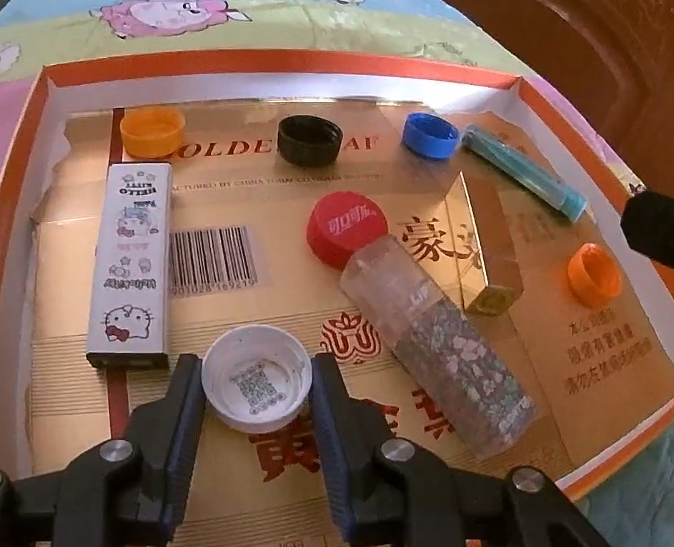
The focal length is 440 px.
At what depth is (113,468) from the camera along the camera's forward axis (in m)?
0.068

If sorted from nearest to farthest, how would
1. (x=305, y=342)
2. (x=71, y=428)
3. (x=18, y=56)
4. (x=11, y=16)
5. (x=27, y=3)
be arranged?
(x=71, y=428)
(x=305, y=342)
(x=18, y=56)
(x=11, y=16)
(x=27, y=3)

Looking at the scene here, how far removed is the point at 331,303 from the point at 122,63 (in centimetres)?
15.4

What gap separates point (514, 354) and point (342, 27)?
11.80 inches

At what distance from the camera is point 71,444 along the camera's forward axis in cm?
10.3

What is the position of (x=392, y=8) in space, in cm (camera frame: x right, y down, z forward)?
(7.2, -28.2, 41.1)

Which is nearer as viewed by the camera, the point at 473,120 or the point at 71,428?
the point at 71,428

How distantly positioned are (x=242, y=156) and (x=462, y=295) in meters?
0.113

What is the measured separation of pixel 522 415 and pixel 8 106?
0.942 feet

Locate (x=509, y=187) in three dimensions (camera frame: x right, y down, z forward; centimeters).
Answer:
(9.5, -4.5, 22.2)

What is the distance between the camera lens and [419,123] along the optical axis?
0.224 m

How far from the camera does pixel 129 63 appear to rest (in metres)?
0.180

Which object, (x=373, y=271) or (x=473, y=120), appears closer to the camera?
(x=373, y=271)

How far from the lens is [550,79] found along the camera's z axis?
630mm

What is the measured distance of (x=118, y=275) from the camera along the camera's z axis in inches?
4.83

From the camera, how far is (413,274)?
0.471 ft

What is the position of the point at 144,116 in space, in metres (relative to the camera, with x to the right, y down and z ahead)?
(-0.088, -0.074, 0.180)

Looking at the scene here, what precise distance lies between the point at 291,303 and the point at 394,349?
0.038 m

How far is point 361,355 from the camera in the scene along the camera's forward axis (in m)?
0.144

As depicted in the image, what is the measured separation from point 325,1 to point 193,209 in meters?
0.327

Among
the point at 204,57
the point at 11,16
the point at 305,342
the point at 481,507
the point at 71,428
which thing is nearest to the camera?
the point at 481,507

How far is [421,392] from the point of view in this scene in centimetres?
14.2

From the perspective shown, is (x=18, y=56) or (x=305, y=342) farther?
(x=18, y=56)
